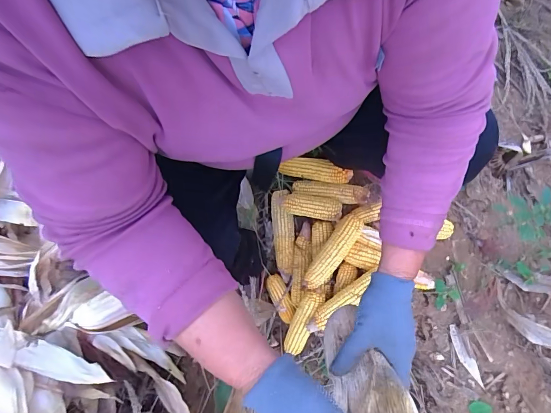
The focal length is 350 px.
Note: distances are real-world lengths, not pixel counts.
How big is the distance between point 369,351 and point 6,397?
53.6cm

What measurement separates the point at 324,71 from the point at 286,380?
26.3 cm

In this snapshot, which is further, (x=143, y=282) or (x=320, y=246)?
(x=320, y=246)

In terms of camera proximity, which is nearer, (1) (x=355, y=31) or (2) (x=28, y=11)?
(2) (x=28, y=11)

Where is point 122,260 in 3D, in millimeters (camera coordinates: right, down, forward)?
(-141, 50, 341)

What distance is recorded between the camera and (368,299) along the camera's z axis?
37.8 centimetres

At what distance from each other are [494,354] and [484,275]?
0.165 meters

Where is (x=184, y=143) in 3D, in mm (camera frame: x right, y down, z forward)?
(-88, -62, 356)

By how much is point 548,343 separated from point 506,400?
14.4 centimetres

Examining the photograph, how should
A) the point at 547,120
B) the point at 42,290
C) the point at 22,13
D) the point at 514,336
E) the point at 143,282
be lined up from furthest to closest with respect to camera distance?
the point at 547,120, the point at 514,336, the point at 42,290, the point at 143,282, the point at 22,13

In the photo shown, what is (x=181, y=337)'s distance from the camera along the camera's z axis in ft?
1.055

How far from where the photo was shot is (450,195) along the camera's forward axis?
370 mm

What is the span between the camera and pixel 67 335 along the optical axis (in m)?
0.662

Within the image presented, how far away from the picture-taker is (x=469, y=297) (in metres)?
0.705

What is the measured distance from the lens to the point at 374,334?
1.194ft

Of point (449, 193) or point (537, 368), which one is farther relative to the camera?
point (537, 368)

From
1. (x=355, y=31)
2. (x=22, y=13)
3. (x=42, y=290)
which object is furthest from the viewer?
(x=42, y=290)

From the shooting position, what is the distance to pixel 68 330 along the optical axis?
2.177ft

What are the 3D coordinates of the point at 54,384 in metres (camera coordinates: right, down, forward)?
(-0.353, 0.287, 0.604)

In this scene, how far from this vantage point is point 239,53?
240 millimetres

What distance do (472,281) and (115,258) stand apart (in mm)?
712

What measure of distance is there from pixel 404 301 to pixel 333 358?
101mm

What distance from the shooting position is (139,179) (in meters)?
0.331
